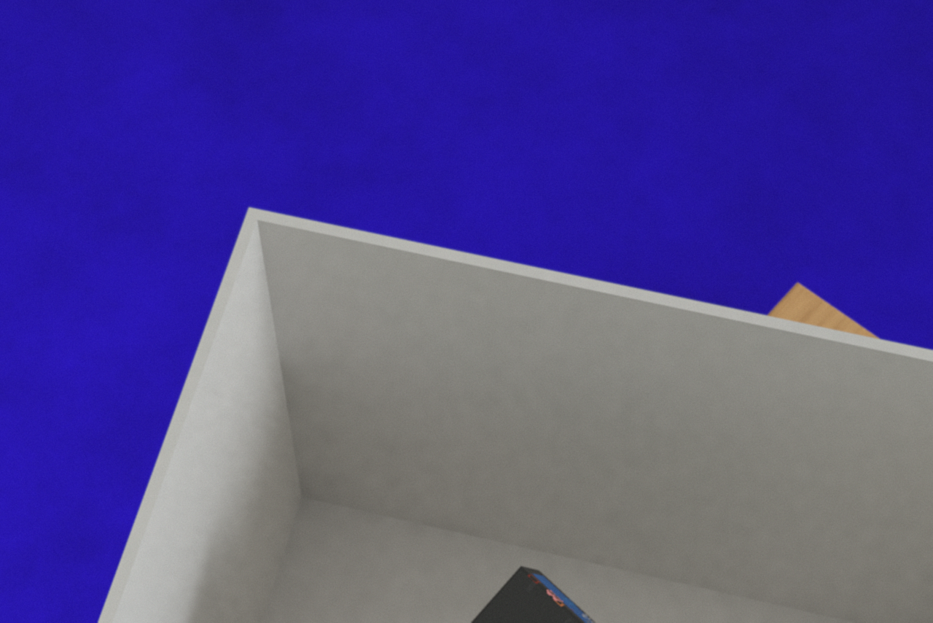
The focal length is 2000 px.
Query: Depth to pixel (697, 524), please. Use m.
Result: 0.792
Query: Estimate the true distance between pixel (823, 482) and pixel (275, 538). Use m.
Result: 0.230
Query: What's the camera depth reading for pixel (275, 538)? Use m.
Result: 0.826
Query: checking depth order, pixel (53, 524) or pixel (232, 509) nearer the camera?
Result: pixel (232, 509)
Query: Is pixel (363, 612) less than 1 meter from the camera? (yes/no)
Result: yes
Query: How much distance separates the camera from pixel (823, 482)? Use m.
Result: 0.737
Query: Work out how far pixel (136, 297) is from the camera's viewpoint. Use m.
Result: 0.918
